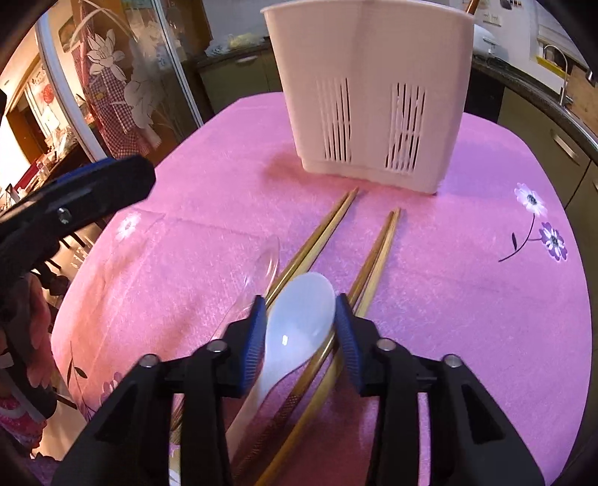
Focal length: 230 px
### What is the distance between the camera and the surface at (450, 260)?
139 millimetres

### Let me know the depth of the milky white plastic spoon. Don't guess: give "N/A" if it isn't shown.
126 millimetres

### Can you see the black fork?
no

